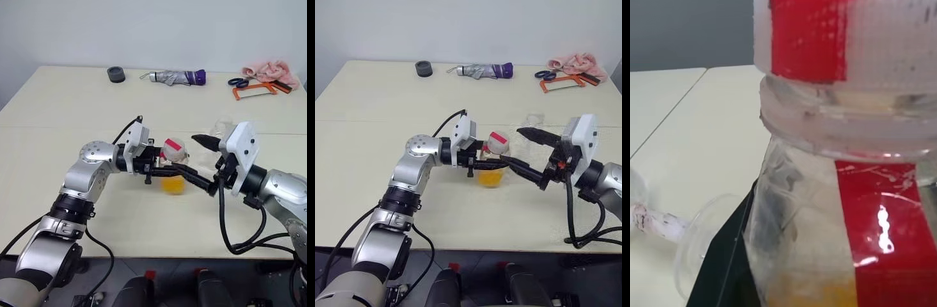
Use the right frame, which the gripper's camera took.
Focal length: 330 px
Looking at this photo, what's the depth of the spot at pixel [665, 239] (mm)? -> roughly 266 millimeters
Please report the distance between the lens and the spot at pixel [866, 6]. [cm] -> roughly 6.2 centimeters
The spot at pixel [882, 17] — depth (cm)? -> roughly 6.2 centimeters
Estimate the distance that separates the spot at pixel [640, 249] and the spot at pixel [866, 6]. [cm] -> roughly 25.7 centimeters
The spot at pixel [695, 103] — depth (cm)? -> roughly 49.8 centimeters
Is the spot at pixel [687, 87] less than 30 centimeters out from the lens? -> no
